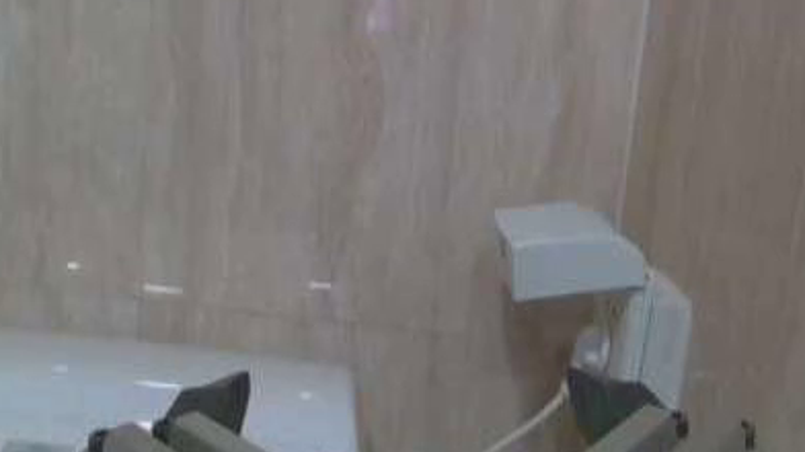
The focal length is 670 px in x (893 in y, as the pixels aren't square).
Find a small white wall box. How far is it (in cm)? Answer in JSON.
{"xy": [559, 249], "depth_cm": 55.8}
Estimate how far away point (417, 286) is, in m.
0.693
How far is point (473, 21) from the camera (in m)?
0.665
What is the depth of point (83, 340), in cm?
61.7
